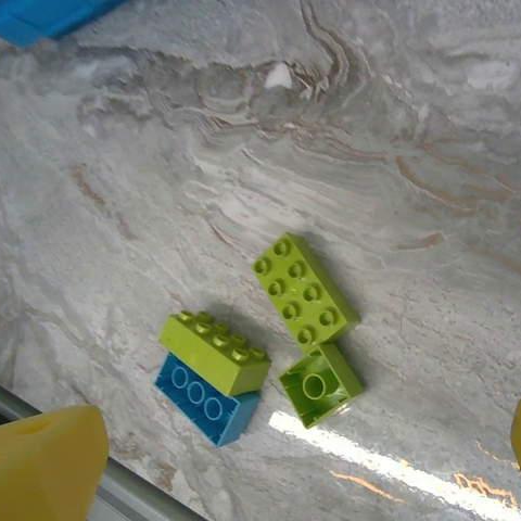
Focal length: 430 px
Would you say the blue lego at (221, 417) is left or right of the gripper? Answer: Left.
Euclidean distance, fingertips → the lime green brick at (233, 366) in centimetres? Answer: 14.7 centimetres.
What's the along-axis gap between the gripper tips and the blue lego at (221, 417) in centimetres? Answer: 11.6 centimetres.
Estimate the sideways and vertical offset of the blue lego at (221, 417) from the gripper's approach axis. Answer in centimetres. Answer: 4.9 centimetres to the left; 11.7 centimetres down.
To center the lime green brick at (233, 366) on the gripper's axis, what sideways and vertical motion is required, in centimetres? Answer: 3.9 centimetres to the left; 8.0 centimetres down.
